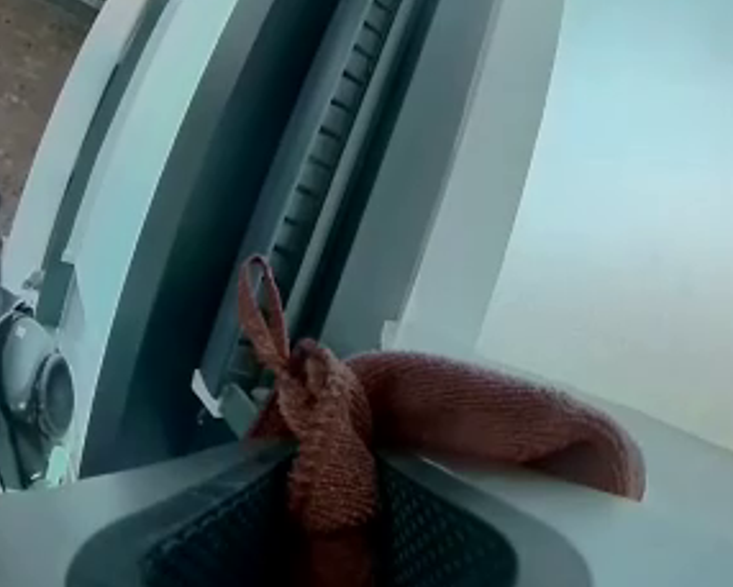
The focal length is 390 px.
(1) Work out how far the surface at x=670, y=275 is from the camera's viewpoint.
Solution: 13.1 cm
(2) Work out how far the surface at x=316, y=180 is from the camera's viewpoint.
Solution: 16.7 cm
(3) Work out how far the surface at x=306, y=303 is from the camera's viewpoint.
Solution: 17.9 cm
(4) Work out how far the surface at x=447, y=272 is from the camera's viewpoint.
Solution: 20.2 cm
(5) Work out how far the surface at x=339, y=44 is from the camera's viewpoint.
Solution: 16.1 cm
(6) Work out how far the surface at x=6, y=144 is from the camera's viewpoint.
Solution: 232.2 cm
